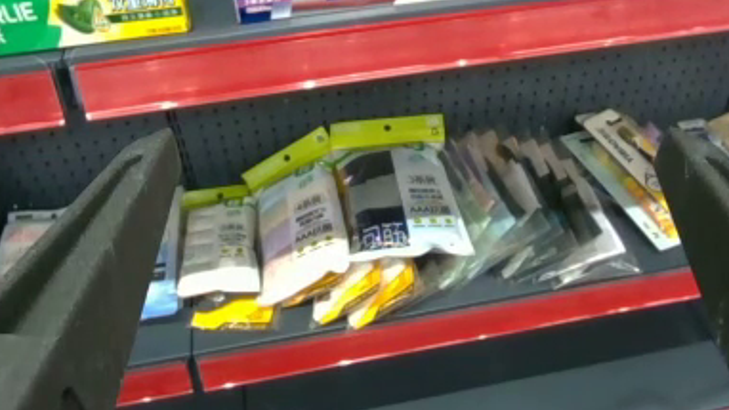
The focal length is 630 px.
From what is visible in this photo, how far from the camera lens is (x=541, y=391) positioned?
1.111 metres

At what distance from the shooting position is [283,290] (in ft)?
2.509

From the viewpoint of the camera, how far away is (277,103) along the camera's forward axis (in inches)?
33.74

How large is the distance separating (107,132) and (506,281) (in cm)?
54.9

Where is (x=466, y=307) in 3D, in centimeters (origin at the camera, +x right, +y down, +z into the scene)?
(11.8, 12.7, 77.1)

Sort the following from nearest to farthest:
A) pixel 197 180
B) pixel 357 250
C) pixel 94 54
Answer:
pixel 94 54, pixel 357 250, pixel 197 180

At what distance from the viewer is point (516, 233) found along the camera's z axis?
80.6 centimetres

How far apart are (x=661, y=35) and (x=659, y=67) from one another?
1.697ft

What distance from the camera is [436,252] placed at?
771mm

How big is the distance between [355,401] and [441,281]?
445 mm

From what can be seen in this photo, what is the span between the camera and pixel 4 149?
81.1cm

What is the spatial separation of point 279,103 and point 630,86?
0.551 meters

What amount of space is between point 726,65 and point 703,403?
1.853ft

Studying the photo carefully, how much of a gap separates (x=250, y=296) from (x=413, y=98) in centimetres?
35.8

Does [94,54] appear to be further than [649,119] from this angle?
No

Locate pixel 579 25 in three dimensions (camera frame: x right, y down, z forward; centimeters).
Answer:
(16.7, -14.1, 49.3)

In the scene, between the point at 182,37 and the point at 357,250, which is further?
the point at 357,250

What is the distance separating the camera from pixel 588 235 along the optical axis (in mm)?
812

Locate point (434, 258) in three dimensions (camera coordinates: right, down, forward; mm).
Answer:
(79, 67, 772)

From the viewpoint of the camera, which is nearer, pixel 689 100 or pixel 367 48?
pixel 367 48

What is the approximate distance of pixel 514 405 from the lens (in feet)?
3.598

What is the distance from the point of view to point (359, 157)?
0.827 metres

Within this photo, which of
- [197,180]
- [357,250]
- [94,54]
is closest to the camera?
[94,54]
